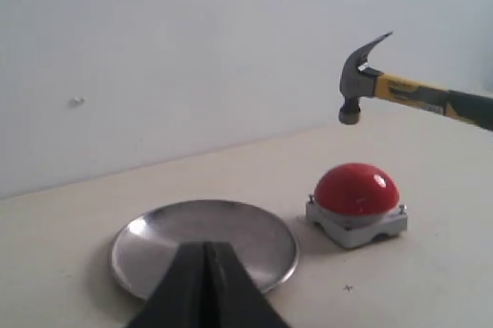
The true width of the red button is 0.09 m.
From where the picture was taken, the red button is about 0.52 m away.
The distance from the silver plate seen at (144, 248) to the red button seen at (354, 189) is 0.24 m.
